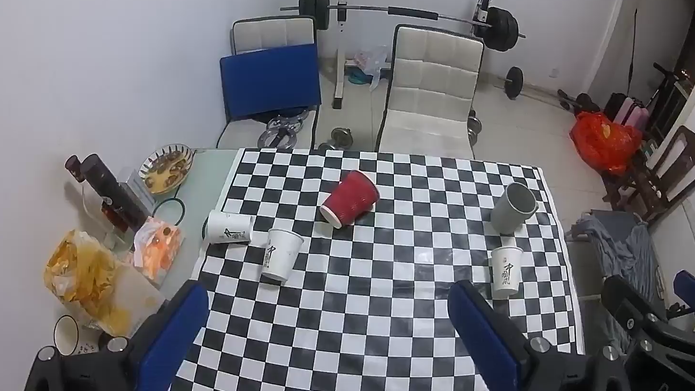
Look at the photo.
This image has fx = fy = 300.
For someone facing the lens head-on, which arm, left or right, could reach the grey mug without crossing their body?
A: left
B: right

A: left

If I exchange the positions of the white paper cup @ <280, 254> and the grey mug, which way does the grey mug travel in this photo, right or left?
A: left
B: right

A: left

